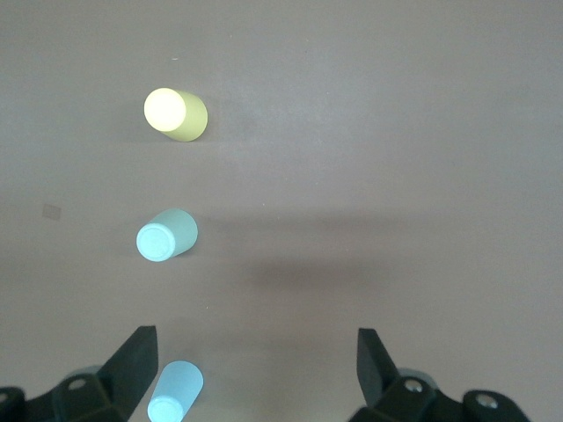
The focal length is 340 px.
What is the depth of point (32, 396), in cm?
61.6
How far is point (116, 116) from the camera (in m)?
0.54
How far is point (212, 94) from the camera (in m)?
0.53
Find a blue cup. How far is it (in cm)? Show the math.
Pixel: (175, 392)
Opposite edges: (157, 385), (193, 403)
Apparent span = √((193 − 157)² + (403 − 385)²) = 40 px
True span ≈ 6.7 cm
Distance from the camera = focal length × true span ÷ apparent span = 340 × 6.7 ÷ 40 = 57.0 cm
